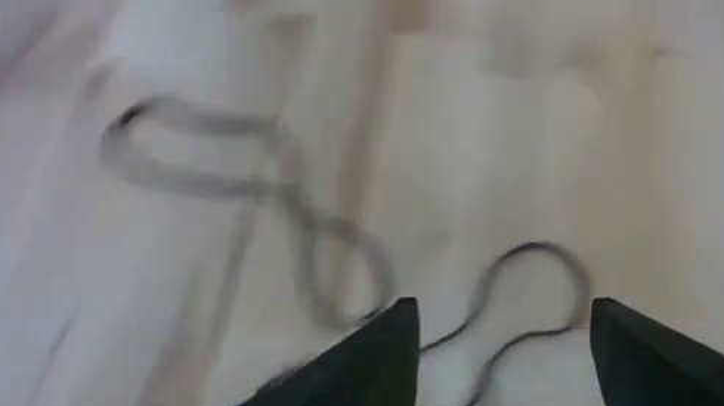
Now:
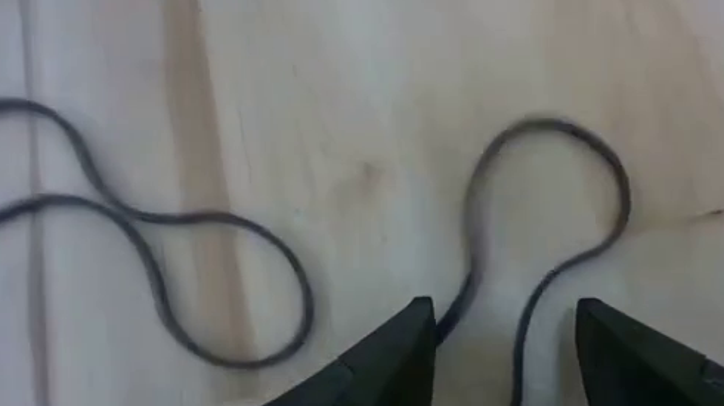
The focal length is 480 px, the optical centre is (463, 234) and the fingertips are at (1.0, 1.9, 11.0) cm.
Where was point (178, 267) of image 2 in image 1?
[319, 253]
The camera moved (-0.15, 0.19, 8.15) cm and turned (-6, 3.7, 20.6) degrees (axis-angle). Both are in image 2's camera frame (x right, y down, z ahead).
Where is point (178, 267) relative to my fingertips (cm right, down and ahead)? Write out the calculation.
In image 1: (319, 253)
Lens distortion: small
Without the rotation = (319, 253) rotated by (6, -3.7, -20.6) degrees = (293, 260)
Disparity in x = 293 - 178 = 115 px
Pixels from centre = 293 - 463 = -170 px
Depth = (focal length × move right - pixels from centre × move ahead) / disparity = (480 × (-0.15) - (-170) × 8.15) / 115 = (-72 - (-1385.5)) / 115 = 1313.5 / 115 = 11.4 cm
Right of the camera = (x - centre x) × depth / focal length = (178 - 463) × 11.4 / 480 = -6.8 cm
Down from the camera = (y - centre y) × depth / focal length = (267 - 234) × 11.4 / 480 = 0.8 cm
Offset = (right, down, depth) - fingertips = (-6.8, 0.8, 11.4) - (1.0, 1.9, 11.0) = (-7.8, -1.1, 0.4) cm
Would the fingertips close on that exact spot? no
